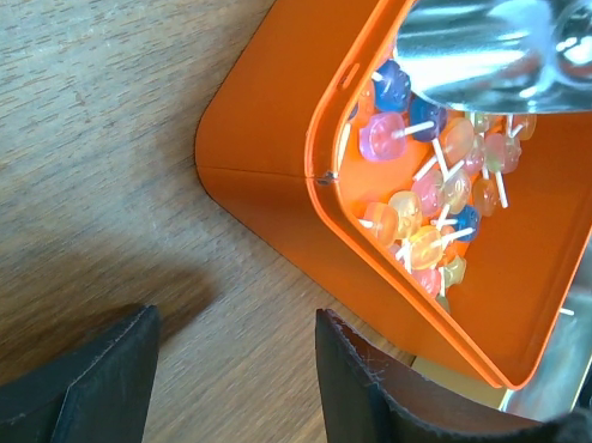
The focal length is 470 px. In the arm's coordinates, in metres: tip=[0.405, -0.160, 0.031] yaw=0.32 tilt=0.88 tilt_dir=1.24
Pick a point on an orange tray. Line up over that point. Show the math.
Orange tray: at (269, 149)
Spot straight below the gripper: (203, 300)
Gap right in the image ~ -0.006 m (measured parallel to the ground, though from here the point appears right of the landing spot)
Gap up in the image ~ 0.052 m
Image right, in the arm's axes = (cos(yaw), sin(yaw)) = (cos(0.32), sin(0.32)) = (0.949, 0.315)
Image up, in the arm's axes = (-sin(yaw), cos(yaw)) = (-0.315, 0.949)
Move = gap right * image right + gap up * image up = -0.006 * (0.949, 0.315) + 0.052 * (-0.315, 0.949) = (-0.022, 0.047) m
New position = tip + move = (0.405, -0.160) + (-0.022, 0.047) = (0.383, -0.113) m
Distance to move = sqrt((-0.022)**2 + 0.047**2) = 0.052 m
Lined up before moving (within 0.02 m)? 0.052 >= 0.02, so no
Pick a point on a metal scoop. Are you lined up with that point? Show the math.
Metal scoop: at (535, 38)
Spot straight below the gripper: (203, 300)
Gap right in the image ~ 0.100 m
Gap up in the image ~ 0.092 m
Image right, in the arm's axes = (cos(yaw), sin(yaw)) = (cos(0.32), sin(0.32)) = (0.949, 0.315)
Image up, in the arm's axes = (-sin(yaw), cos(yaw)) = (-0.315, 0.949)
Move = gap right * image right + gap up * image up = 0.100 * (0.949, 0.315) + 0.092 * (-0.315, 0.949) = (0.066, 0.119) m
New position = tip + move = (0.405, -0.160) + (0.066, 0.119) = (0.471, -0.041) m
Distance to move = sqrt(0.066**2 + 0.119**2) = 0.136 m
Lined up (within 0.02 m)? 0.136 >= 0.02, so no
